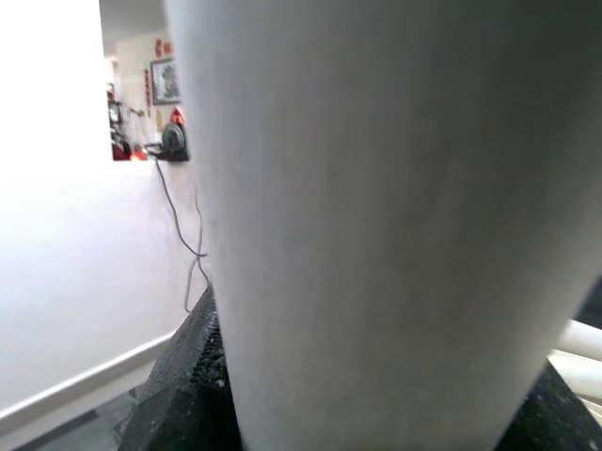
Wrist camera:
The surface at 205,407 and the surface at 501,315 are 4.7 cm apart.
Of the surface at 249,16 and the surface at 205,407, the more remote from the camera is the surface at 205,407.
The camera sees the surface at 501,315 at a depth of 5.1 cm.
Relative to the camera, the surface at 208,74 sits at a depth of 4.6 cm.
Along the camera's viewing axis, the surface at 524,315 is 5.2 cm out.
